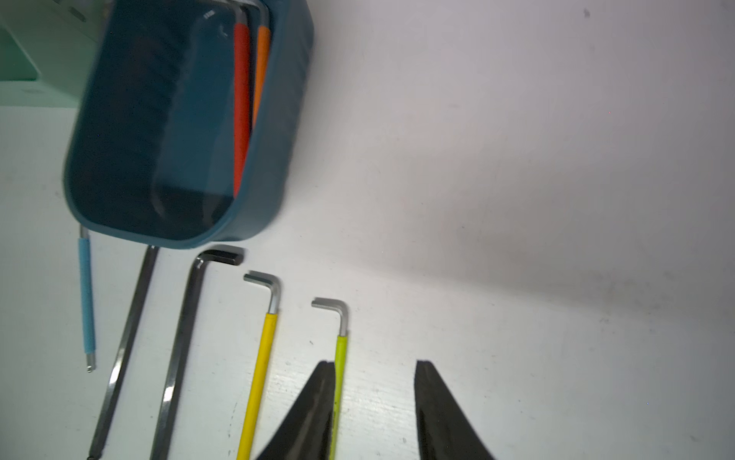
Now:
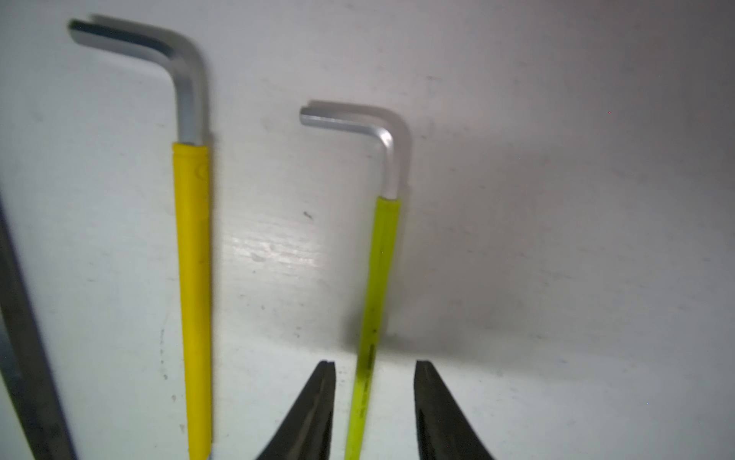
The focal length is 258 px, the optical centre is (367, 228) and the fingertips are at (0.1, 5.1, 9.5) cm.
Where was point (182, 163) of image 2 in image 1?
[267, 320]
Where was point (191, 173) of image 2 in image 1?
[269, 324]
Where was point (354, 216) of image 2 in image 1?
[329, 343]
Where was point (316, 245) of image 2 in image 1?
[313, 357]
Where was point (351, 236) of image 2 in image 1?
[328, 353]
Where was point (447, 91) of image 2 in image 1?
[363, 294]
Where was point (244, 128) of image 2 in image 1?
[291, 307]
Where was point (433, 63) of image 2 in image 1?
[357, 285]
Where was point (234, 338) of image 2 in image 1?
[269, 409]
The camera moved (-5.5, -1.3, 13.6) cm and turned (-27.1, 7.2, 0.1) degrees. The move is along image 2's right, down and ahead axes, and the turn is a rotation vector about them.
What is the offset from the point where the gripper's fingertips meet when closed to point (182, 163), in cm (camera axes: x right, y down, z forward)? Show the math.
Same point in image 1: (267, 320)
Lens distortion: small
Corrected for the turn = (267, 320) rotated by (27.1, -7.2, -0.1) degrees = (234, 196)
Shift in x = 234 - 182 = 52 px
Pixels from centre = 234 - 367 = -133 px
Depth = (focal length * move right - pixels from centre * move ahead) / shift = (258 * (-5.5) - (-133) * 13.6) / 52 = (-1419 - (-1808.8)) / 52 = 389.8 / 52 = 7.5 cm
Right of the camera = (x - centre x) * depth / focal length = (182 - 367) * 7.5 / 258 = -5.4 cm
Down from the camera = (y - centre y) * depth / focal length = (163 - 228) * 7.5 / 258 = -1.9 cm
Offset = (right, down, depth) - fingertips = (-5.4, -1.9, 7.5) - (0.1, 5.1, 9.5) = (-5.5, -7.0, -2.0) cm
Between the fingers? no
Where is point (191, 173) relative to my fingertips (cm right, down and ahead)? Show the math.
Same point in image 1: (269, 324)
Lens distortion: small
Corrected for the turn = (269, 324) rotated by (27.1, -7.2, -0.1) degrees = (237, 199)
Shift in x = 237 - 191 = 46 px
Pixels from centre = 237 - 367 = -130 px
Depth = (focal length * move right - pixels from centre * move ahead) / shift = (258 * (-5.5) - (-130) * 13.6) / 46 = (-1419 - (-1768)) / 46 = 349 / 46 = 7.6 cm
Right of the camera = (x - centre x) * depth / focal length = (191 - 367) * 7.6 / 258 = -5.2 cm
Down from the camera = (y - centre y) * depth / focal length = (173 - 228) * 7.6 / 258 = -1.6 cm
Offset = (right, down, depth) - fingertips = (-5.2, -1.6, 7.6) - (0.1, 5.1, 9.5) = (-5.3, -6.7, -1.9) cm
Between the fingers? no
